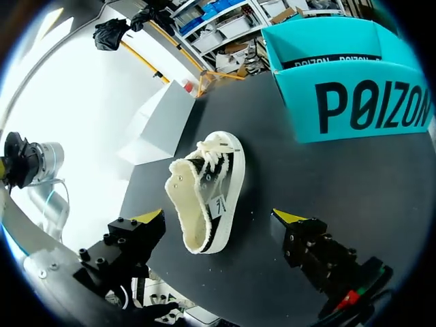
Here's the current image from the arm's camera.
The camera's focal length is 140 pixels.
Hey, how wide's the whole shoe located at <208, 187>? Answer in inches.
5.2 in
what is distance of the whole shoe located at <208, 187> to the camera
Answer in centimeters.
21.6 cm
